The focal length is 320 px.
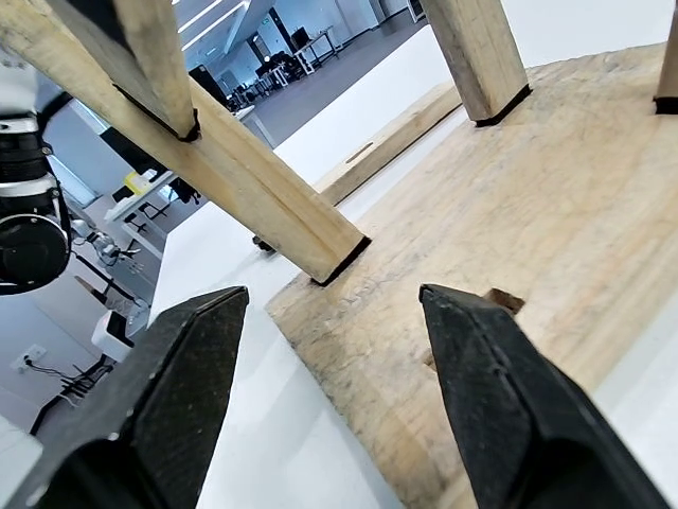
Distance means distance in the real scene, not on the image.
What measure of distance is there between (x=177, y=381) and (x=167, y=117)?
0.12 metres

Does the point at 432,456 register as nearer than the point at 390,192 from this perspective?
Yes

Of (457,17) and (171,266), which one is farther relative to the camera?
(171,266)

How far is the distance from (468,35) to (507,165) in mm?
83

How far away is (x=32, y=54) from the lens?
12.8cm

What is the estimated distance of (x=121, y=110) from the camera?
14.5cm

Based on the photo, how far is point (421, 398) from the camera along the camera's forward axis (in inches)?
4.44

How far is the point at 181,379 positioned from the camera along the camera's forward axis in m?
0.06

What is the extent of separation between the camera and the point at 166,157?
0.16 meters

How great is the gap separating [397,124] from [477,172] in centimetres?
13.9

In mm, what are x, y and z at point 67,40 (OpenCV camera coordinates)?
(-112, -98, 132)

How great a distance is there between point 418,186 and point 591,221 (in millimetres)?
116

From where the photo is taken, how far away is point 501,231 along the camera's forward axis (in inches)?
5.57

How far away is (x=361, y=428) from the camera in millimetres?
121

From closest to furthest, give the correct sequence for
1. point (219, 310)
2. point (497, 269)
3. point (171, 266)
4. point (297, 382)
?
point (219, 310), point (497, 269), point (297, 382), point (171, 266)

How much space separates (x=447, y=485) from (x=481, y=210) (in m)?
0.12

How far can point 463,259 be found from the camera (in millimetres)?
144

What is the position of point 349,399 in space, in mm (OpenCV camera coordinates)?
(6, 51, 133)

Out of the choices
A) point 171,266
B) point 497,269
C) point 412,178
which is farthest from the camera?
point 171,266

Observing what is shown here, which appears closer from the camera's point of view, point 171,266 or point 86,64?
point 86,64

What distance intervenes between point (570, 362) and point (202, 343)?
0.335ft

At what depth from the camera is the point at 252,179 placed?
17.3 cm

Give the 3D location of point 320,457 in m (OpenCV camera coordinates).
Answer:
(-0.006, 0.073, 0.130)
